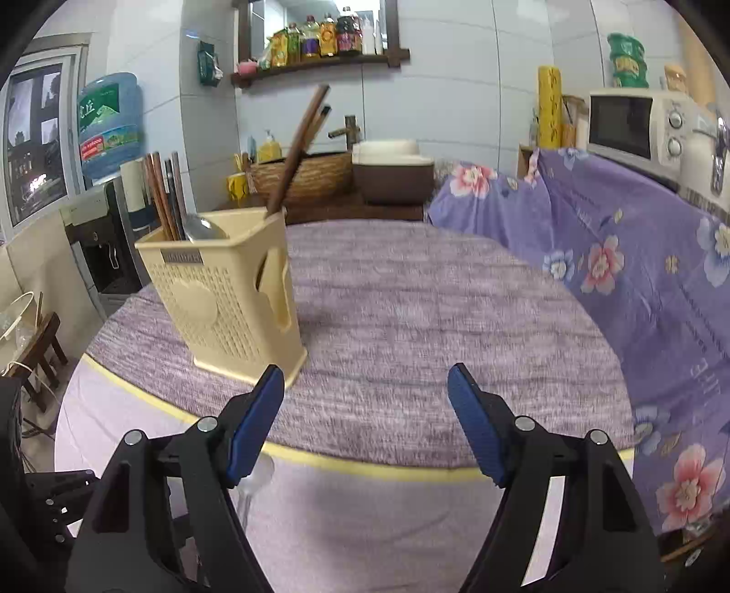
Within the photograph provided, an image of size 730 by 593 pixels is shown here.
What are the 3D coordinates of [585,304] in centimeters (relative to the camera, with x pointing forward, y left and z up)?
(54.8, -55.4, -2.5)

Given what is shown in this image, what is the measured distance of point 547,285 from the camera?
14.54 inches

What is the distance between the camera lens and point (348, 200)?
822 mm

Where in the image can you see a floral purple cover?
[639,283]

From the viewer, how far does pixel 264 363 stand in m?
0.232

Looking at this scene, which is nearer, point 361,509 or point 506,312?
point 361,509

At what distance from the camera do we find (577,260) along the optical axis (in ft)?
2.080

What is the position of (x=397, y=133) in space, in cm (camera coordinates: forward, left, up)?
(104.5, -13.4, 68.1)

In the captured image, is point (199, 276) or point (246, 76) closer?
point (199, 276)

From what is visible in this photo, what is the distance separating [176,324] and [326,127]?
1.099m

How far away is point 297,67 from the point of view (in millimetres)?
849

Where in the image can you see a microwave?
[639,128]

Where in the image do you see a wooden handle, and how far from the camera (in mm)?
[297, 151], 182 mm

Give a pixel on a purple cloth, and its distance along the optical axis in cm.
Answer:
(411, 310), 34.6 cm

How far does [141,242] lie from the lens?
0.643 ft

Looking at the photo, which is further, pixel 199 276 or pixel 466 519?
pixel 199 276

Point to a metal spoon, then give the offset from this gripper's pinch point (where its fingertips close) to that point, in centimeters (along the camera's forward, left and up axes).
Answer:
(201,228), offset (9.1, 15.1, 9.7)

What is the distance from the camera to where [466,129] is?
3.274 ft

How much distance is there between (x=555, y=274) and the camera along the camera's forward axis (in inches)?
28.26

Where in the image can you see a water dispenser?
(110,132)

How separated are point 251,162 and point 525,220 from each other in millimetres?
1122

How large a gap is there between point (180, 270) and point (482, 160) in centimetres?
124.0

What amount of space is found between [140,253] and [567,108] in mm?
1298
